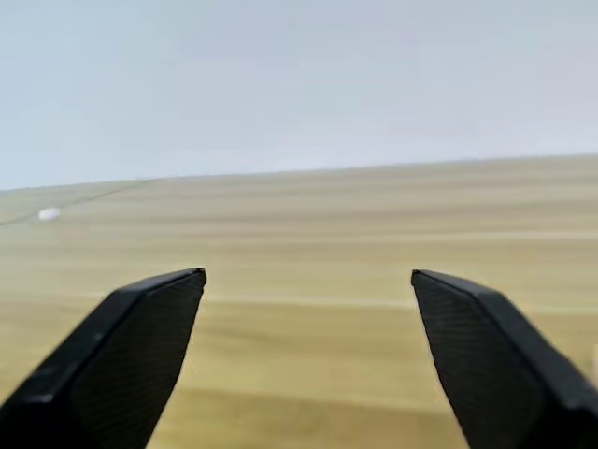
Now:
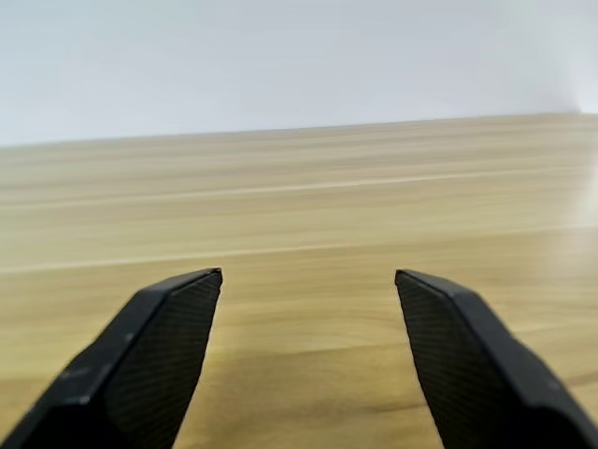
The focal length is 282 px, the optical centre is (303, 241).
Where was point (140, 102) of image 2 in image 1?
[358, 133]
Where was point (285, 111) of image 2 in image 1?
[497, 139]
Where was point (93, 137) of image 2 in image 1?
[311, 163]
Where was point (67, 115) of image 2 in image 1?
[295, 145]
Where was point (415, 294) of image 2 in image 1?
on the gripper
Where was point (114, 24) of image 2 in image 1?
[355, 67]
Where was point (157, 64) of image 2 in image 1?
[383, 100]
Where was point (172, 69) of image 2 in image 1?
[395, 104]
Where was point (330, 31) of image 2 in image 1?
[566, 62]
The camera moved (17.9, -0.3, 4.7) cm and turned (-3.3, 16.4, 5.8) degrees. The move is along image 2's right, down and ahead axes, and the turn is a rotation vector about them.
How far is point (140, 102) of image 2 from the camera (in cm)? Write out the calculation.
Match in image 1: (358, 133)
Lens distortion: small
Without the rotation = (358, 133) rotated by (3.3, -16.4, -5.8) degrees = (265, 114)
Disparity in x = 265 - 140 = 125 px
Pixels from centre = 265 - 303 = -38 px
Depth = (focal length * move right - pixels from centre * move ahead) / disparity = (282 * 17.9 - (-38) * 4.7) / 125 = (5047.8 - (-178.6)) / 125 = 5226.4 / 125 = 41.8 cm
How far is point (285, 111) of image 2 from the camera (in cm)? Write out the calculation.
Match in image 1: (497, 139)
Lens distortion: small
Without the rotation = (497, 139) rotated by (3.3, -16.4, -5.8) degrees = (388, 122)
Disparity in x = 388 - 285 = 103 px
Pixels from centre = 388 - 303 = 85 px
Depth = (focal length * move right - pixels from centre * move ahead) / disparity = (282 * 17.9 - 85 * 4.7) / 103 = (5047.8 - 399.5) / 103 = 4648.3 / 103 = 45.1 cm
